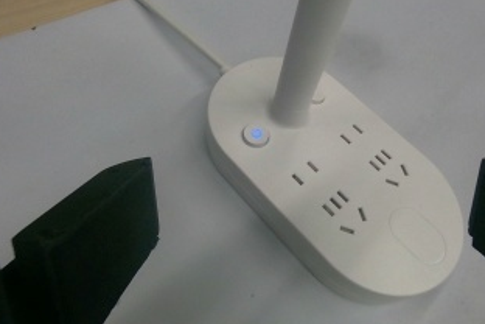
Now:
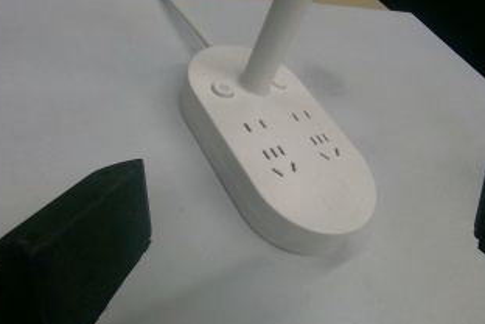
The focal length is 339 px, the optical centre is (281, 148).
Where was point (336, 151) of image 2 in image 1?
[403, 170]
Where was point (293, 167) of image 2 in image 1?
[361, 215]
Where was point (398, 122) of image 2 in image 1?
[454, 76]
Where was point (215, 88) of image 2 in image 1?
[246, 137]
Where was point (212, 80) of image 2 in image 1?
[239, 126]
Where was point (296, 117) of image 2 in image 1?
[346, 139]
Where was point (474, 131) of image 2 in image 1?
out of view
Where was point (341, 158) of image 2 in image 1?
[411, 177]
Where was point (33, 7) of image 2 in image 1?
[15, 84]
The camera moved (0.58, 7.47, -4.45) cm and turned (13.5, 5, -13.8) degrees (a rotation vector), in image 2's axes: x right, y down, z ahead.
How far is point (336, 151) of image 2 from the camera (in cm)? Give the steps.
Same point in image 1: (403, 170)
Lens distortion: small
With the camera's turn undone = (403, 170) rotated by (-13.5, -5, 13.8) degrees = (358, 277)
Disparity in y = 277 - 151 = 126 px
Pixels from centre = 277 - 148 = 129 px
Depth = (focal length * move down - pixels from centre * move ahead) / disparity = (339 * 7.47 - 129 * (-4.45)) / 126 = (2532.33 - (-574.05)) / 126 = 3106.38 / 126 = 24.7 cm
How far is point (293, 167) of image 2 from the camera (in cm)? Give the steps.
Same point in image 1: (361, 215)
Lens distortion: small
With the camera's turn undone = (361, 215) rotated by (-13.5, -5, 13.8) degrees = (306, 317)
Disparity in y = 317 - 167 = 150 px
Pixels from centre = 317 - 148 = 169 px
Depth = (focal length * move down - pixels from centre * move ahead) / disparity = (339 * 7.47 - 169 * (-4.45)) / 150 = (2532.33 - (-752.05)) / 150 = 3284.38 / 150 = 21.9 cm
